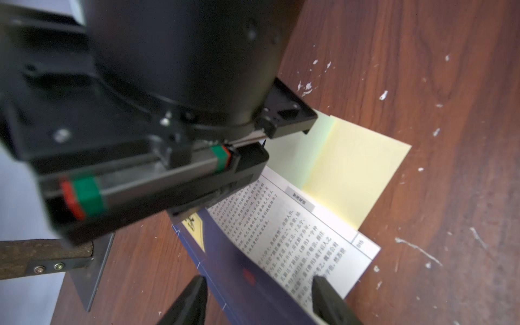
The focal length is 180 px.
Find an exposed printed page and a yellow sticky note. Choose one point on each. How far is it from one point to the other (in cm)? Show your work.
Exposed printed page: pixel (291, 236), depth: about 16.0 cm
Yellow sticky note: pixel (358, 161), depth: about 14.3 cm
Offset in the image plane: about 7.8 cm
Depth offset = 16.0 - 14.3 = 1.7 cm
Straight-line distance = sqrt(offset in the image plane^2 + depth offset^2) = sqrt(7.8^2 + 1.7^2) = 8.0 cm
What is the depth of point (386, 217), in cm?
12.8
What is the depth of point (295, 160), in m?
0.17
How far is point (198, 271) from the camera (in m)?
0.21
